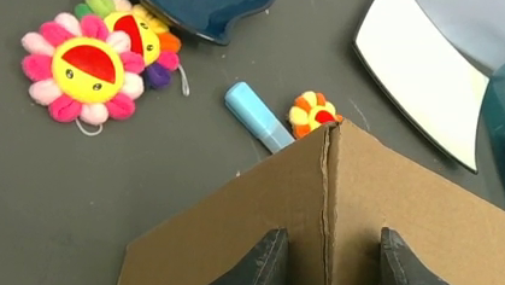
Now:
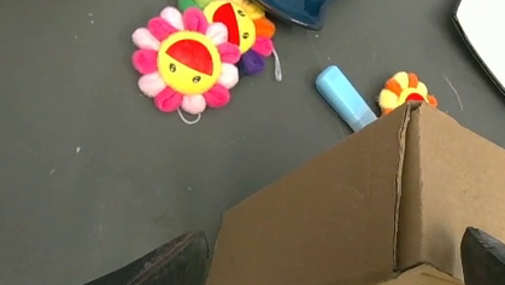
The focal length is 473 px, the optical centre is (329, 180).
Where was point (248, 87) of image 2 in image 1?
[154, 101]
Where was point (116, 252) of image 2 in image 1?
[2, 274]
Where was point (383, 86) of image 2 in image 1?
[293, 103]
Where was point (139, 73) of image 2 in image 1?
[30, 79]
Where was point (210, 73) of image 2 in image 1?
[112, 81]
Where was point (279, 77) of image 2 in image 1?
[186, 92]
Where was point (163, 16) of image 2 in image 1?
[58, 21]
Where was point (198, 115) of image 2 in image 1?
[99, 126]
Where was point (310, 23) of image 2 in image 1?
[217, 38]
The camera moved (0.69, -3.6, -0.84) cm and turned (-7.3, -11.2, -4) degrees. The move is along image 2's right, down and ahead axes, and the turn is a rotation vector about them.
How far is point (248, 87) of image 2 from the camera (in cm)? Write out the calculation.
Same point in image 1: (154, 101)
Lens distortion: small
Without the rotation = (154, 101) rotated by (7.3, 11.2, 4) degrees = (257, 34)
Disparity in y = 34 - 87 = -53 px
Pixels from centre = 34 - 180 = -146 px
Depth = (focal length × move down - pixels from centre × move ahead) / disparity = (473 × (-3.6) - (-146) × (-0.84)) / (-53) = (-1702.8 - 122.64) / (-53) = -1825.44 / (-53) = 34.4 cm
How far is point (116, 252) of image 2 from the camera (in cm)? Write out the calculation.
Same point in image 1: (2, 274)
Lens distortion: small
Without the rotation = (2, 274) rotated by (7.3, 11.2, 4) degrees = (124, 189)
Disparity in y = 189 - 252 = -63 px
Pixels from centre = 189 - 180 = 9 px
Depth = (focal length × move down - pixels from centre × move ahead) / disparity = (473 × (-3.6) - 9 × (-0.84)) / (-63) = (-1702.8 - (-7.56)) / (-63) = -1695.24 / (-63) = 26.9 cm
